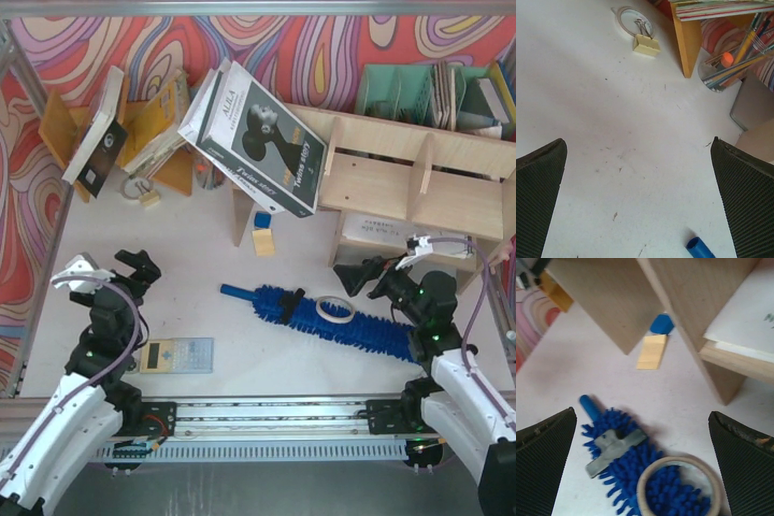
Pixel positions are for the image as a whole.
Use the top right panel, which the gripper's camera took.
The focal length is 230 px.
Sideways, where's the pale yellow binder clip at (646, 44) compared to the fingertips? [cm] Right 1.2 cm
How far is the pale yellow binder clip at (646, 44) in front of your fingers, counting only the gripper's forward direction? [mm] 316 mm
